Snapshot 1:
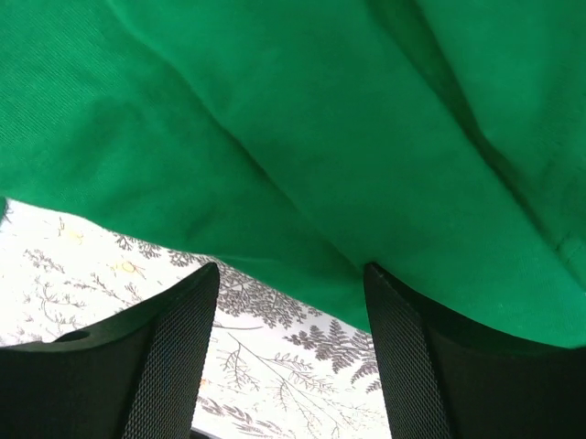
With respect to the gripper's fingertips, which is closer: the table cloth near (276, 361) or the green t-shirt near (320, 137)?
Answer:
The green t-shirt.
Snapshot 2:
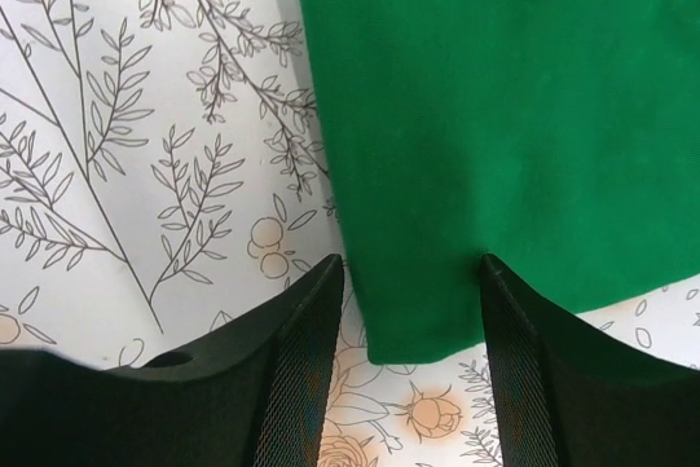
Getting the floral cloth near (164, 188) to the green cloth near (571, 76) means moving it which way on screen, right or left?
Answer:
Right.
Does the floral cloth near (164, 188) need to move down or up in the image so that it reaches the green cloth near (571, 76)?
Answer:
Up.
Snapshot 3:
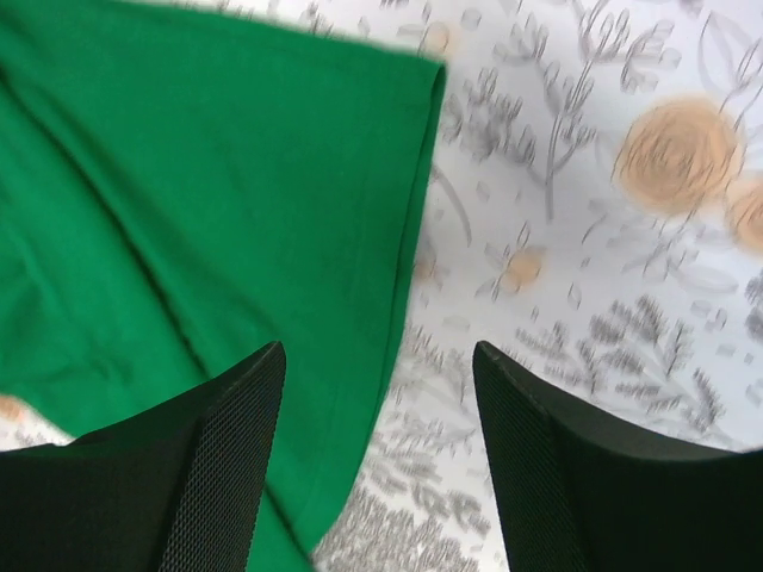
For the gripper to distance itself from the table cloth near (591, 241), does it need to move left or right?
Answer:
Left.
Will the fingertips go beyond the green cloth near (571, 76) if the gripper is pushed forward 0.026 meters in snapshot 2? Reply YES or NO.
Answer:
NO.
